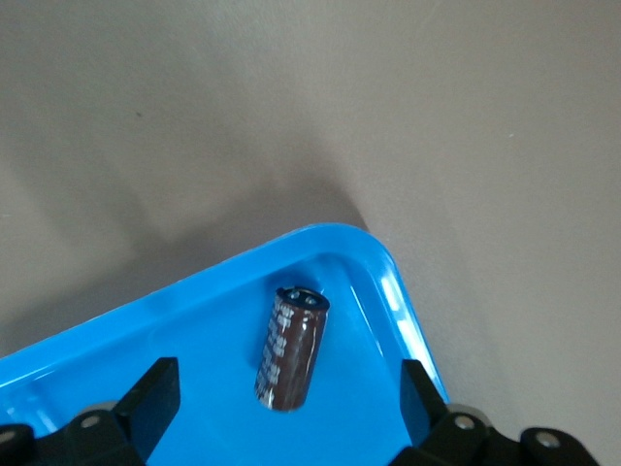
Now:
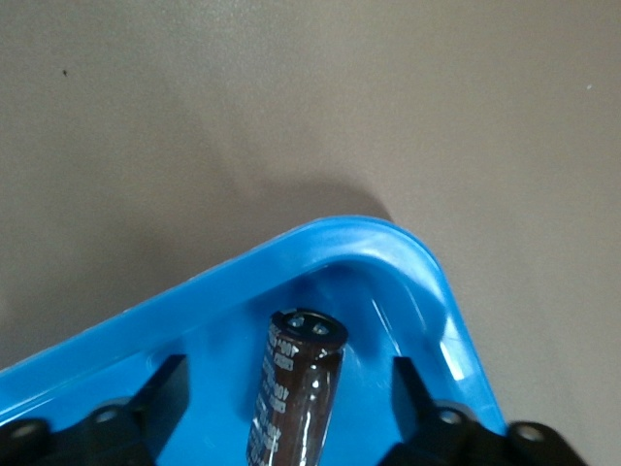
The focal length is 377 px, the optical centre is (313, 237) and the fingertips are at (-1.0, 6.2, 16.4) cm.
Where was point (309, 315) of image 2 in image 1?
[303, 291]
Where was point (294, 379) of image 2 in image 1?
[291, 333]
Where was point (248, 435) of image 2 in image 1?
[256, 375]
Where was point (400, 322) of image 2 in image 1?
[366, 297]
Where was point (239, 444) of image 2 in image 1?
[248, 382]
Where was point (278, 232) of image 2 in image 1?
[281, 233]
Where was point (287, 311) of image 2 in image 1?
[287, 287]
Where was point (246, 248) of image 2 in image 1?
[255, 244]
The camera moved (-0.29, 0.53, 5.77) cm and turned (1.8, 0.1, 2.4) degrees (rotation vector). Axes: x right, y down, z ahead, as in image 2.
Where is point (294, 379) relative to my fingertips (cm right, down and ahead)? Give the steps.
Match in image 1: (291, 333)
Lens distortion: small
With the camera's turn undone = (291, 333) rotated by (-1.8, -0.1, -2.4) degrees = (294, 347)
Parallax in y = 347 − 379 = -32 px
Pixels from centre = 347 − 237 = 110 px
Depth = (focal length × move down − pixels from centre × move ahead) / parallax = (377 × 0.53 − 110 × 5.77) / (-32) = (199.81 − 634.7) / (-32) = -434.89 / (-32) = 13.6 cm
Right of the camera = (x − centre x) × depth / focal length = (294 − 313) × 13.6 / 377 = -0.7 cm
Down from the camera = (y − centre y) × depth / focal length = (379 − 237) × 13.6 / 377 = 5.1 cm
From the fingertips = (right, down, depth) − fingertips = (-0.7, 5.1, 13.6) − (-1.0, 6.2, 16.4) = (0.3, -1.1, -2.8) cm
Is that point where the fingertips would close? maybe
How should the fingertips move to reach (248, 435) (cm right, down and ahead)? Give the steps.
Match in image 1: (256, 375)
Lens distortion: small
With the camera's turn undone = (256, 375) rotated by (-1.8, -0.1, -2.4) degrees = (261, 391)
Parallax in y = 391 − 435 = -44 px
Pixels from centre = 391 − 237 = 154 px
Depth = (focal length × move down − pixels from centre × move ahead) / parallax = (377 × 0.53 − 154 × 5.77) / (-44) = (199.81 − 888.58) / (-44) = -688.77 / (-44) = 15.7 cm
Right of the camera = (x − centre x) × depth / focal length = (248 − 313) × 15.7 / 377 = -2.7 cm
Down from the camera = (y − centre y) × depth / focal length = (435 − 237) × 15.7 / 377 = 8.2 cm
From the fingertips = (right, down, depth) − fingertips = (-2.7, 8.2, 15.7) − (-1.0, 6.2, 16.4) = (-1.7, 2.0, -0.7) cm
Is that point where the fingertips would close? no
